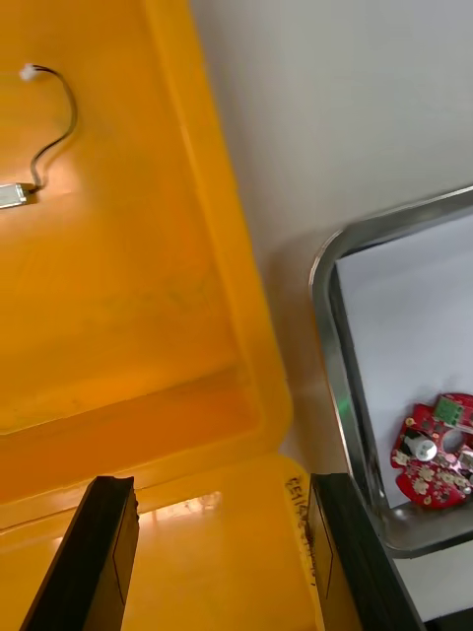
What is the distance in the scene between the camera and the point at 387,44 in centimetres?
21.5

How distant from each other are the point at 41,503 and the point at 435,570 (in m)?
0.34

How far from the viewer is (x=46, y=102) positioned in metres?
0.20

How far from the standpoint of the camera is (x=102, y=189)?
0.722ft

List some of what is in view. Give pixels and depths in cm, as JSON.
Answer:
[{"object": "yellow bin", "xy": [129, 296], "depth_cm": 23.9}]

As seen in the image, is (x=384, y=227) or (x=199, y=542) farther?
(x=199, y=542)

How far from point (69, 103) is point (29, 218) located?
6.7 centimetres

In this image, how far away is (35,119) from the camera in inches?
8.14

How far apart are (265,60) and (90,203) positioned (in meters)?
0.13

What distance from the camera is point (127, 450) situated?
8.38 inches

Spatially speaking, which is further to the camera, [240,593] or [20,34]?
[240,593]

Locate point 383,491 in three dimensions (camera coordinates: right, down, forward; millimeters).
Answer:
(122, 144, 298)

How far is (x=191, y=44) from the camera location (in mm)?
147

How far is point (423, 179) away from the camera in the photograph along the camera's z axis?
237 mm

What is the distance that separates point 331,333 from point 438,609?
320 mm

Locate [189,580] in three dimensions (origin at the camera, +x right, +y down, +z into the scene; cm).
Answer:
(-3.0, 22.1, 30.9)

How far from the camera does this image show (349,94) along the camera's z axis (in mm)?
220

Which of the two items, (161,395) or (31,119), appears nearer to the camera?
(31,119)
